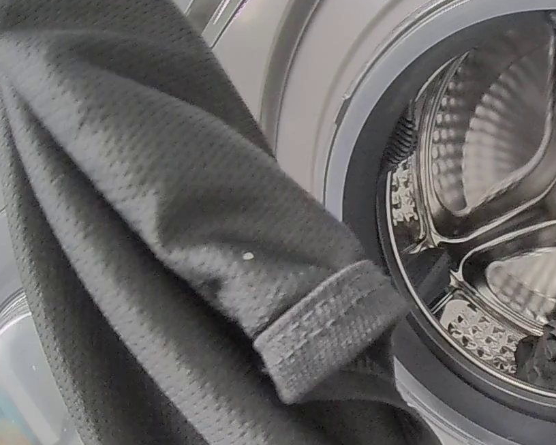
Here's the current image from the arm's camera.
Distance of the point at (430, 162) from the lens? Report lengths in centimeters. 50.9 cm.
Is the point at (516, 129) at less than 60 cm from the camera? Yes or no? Yes.
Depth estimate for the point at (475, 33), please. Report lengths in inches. 6.2 in.
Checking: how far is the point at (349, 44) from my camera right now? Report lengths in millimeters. 222 mm.
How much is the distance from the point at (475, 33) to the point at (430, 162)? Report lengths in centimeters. 37.5 cm.
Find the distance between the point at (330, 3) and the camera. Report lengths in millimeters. 222 mm.
